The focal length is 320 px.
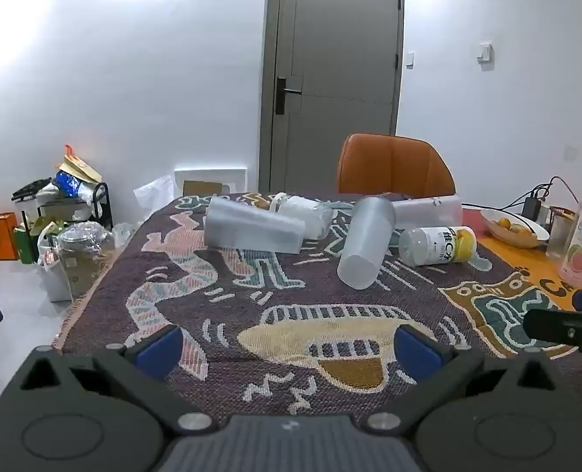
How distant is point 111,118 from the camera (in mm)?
1672

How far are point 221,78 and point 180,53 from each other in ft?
0.998

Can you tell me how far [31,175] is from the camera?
1.673 meters

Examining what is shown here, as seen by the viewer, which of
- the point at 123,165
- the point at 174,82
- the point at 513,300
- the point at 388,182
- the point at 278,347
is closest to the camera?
the point at 278,347

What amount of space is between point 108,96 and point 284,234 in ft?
5.890

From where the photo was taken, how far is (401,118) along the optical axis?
1.883 meters

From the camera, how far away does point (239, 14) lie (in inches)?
61.39

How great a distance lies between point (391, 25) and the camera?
5.543 ft

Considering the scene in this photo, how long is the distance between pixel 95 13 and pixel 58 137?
2.776 feet

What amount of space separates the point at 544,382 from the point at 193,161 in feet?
6.560

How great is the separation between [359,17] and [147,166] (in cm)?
163.0

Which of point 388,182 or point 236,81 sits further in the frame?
point 236,81

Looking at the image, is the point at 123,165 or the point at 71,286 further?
the point at 123,165

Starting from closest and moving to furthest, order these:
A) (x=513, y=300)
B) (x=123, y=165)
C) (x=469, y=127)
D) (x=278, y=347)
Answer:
(x=278, y=347) → (x=513, y=300) → (x=469, y=127) → (x=123, y=165)

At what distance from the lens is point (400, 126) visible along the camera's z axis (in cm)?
191.1

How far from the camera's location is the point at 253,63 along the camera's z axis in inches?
66.84

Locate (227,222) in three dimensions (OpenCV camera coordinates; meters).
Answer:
(-0.093, -0.021, 0.471)

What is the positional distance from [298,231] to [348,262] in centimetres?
10.9

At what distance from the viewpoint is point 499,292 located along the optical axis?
427 millimetres

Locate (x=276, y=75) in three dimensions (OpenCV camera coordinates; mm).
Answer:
(-84, -952, 1747)

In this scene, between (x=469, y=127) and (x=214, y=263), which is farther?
(x=469, y=127)

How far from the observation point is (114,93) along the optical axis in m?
1.616

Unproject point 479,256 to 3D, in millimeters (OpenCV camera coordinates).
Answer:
(342, 34, 515)
